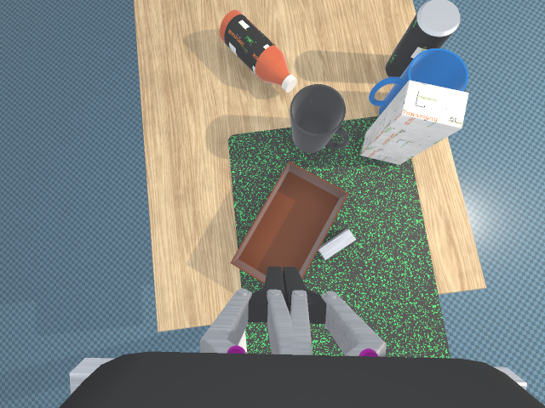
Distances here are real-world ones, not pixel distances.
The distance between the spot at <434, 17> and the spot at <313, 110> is 0.223 metres.
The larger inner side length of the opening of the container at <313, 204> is 0.200 metres.
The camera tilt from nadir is 8 deg.
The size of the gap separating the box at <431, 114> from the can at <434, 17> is 0.119 metres.
